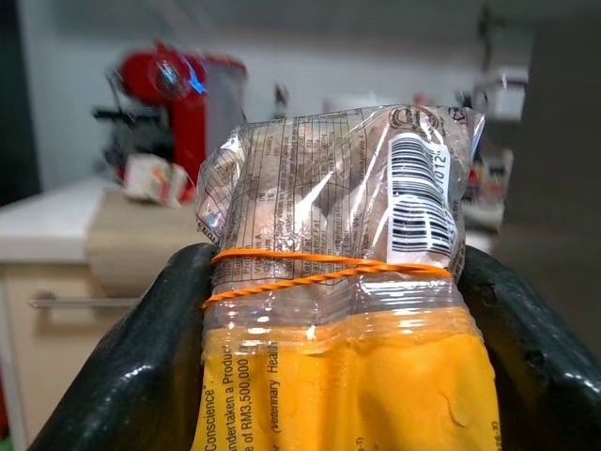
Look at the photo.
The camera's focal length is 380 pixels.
(1) From where the camera is, is the point at [162, 282] the more distant one compared to the point at [44, 245]? Yes or no?
Solution: no
(2) Based on this photo, what's the distance between the point at [65, 85] and the point at [321, 345]?
Solution: around 109.5 cm
(3) How far away does the point at [231, 412] sit from the point where this was shot?
Solution: around 6.4 cm
(4) Does the point at [65, 85] lie beyond 47 cm of the camera? Yes or no?
Solution: yes
(5) What is the distance between the camera and the point at [321, 345]?
Solution: around 6.7 cm
(6) What's the front-to-back distance from the point at [213, 431] to the point at [220, 22], relative to the camera?
Solution: around 87.3 cm
(7) How far apart are the point at [162, 282] and the point at [231, 412] in real space, point to point?
Solution: around 2.6 cm
